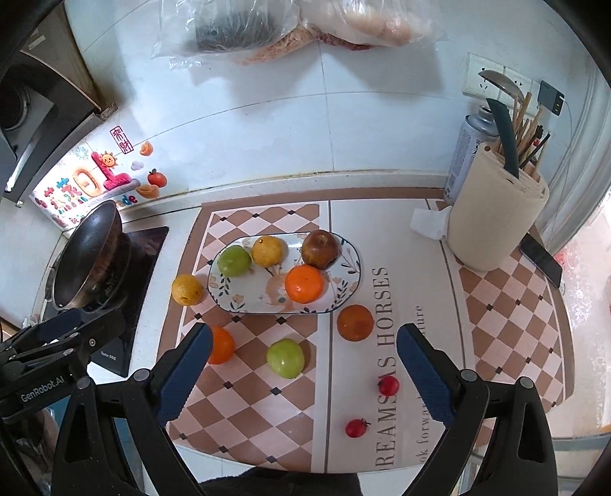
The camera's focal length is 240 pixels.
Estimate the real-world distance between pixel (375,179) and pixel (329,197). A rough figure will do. approx. 0.12m
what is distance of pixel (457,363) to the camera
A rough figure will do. approx. 0.30m
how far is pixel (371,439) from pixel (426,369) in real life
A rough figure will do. approx. 0.30m
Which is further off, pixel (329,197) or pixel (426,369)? pixel (329,197)
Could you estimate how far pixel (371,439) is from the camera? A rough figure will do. approx. 0.27m
